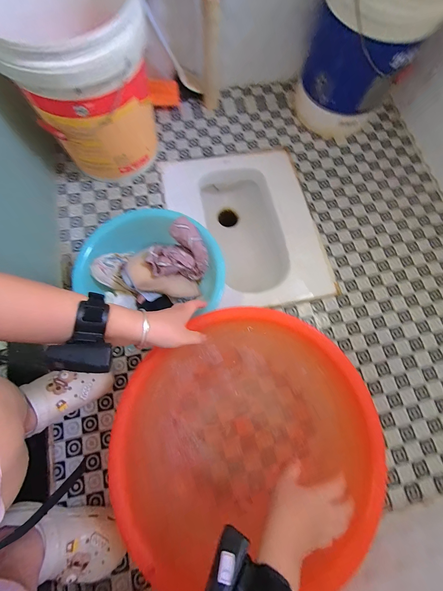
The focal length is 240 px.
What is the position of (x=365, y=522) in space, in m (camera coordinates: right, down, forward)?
(0.233, 0.367, 0.382)

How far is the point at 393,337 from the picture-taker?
588 mm

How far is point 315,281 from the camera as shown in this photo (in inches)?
24.40

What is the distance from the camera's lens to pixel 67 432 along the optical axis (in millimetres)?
499

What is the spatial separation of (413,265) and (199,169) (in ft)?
2.201

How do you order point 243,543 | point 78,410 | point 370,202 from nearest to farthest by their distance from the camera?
point 243,543 < point 78,410 < point 370,202

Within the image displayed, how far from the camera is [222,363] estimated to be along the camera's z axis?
0.504 metres

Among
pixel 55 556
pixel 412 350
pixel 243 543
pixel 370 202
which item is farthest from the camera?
pixel 370 202

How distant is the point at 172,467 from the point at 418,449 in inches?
21.24

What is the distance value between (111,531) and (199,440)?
0.218m

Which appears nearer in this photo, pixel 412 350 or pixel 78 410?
pixel 78 410

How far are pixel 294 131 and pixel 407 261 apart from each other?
53.1cm

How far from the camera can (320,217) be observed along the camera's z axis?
67.7 cm

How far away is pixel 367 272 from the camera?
635 mm

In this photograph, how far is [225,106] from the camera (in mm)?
807

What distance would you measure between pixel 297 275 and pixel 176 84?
0.731 metres

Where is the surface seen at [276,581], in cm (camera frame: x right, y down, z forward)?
(6.0, 31.4, 25.9)

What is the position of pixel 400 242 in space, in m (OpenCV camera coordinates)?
(0.503, -0.150, 0.663)

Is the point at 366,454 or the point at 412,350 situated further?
the point at 412,350

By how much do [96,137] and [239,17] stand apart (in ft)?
1.766

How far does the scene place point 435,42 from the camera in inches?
26.14

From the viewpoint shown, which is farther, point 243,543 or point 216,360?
point 216,360

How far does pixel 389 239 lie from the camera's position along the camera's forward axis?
663 millimetres
